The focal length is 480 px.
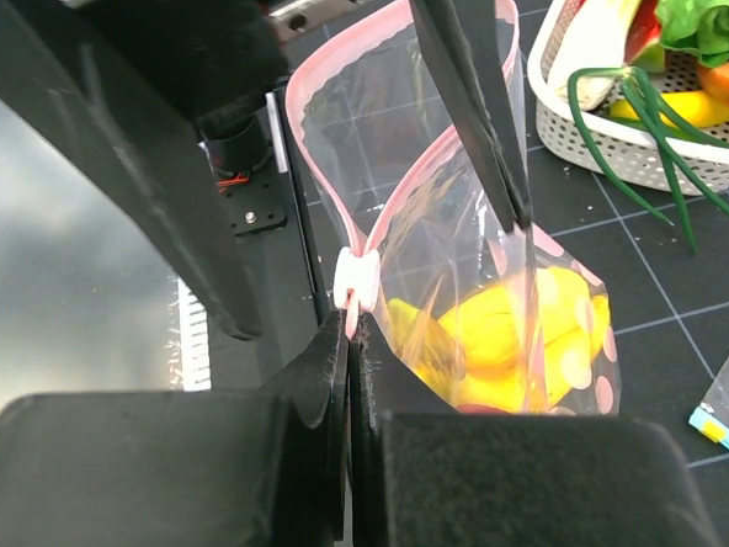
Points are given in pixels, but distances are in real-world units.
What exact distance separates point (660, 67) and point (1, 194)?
0.735 meters

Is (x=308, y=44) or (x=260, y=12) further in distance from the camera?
(x=308, y=44)

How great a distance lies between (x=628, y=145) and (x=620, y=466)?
1.469 feet

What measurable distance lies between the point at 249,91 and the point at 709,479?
40.7 cm

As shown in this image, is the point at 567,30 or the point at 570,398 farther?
the point at 567,30

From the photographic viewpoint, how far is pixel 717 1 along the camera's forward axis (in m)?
0.388

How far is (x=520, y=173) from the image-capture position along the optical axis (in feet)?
0.366

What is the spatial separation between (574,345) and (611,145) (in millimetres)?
212

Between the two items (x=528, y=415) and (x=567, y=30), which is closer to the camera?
(x=528, y=415)

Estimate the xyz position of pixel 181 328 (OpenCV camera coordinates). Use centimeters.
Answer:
(-17.0, 5.1, 44.7)

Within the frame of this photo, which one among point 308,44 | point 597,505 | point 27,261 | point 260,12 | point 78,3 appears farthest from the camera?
point 308,44

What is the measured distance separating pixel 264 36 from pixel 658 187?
44.0cm

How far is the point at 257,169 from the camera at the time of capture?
514mm

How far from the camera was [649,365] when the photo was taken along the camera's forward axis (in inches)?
15.44

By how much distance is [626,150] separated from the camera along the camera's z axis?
1.379 ft

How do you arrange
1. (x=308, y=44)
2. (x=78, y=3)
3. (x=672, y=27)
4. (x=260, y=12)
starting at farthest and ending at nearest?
(x=308, y=44) > (x=672, y=27) > (x=260, y=12) > (x=78, y=3)

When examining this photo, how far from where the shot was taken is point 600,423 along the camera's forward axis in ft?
0.110

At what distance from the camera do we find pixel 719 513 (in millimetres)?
343

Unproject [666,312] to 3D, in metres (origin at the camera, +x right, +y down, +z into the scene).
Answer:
(0.257, 0.033, 0.410)

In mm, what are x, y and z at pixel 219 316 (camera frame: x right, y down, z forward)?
(-36, 10, 119)

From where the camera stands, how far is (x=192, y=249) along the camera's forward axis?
0.113m

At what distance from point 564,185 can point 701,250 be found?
0.132 meters

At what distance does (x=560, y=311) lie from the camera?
0.311 metres
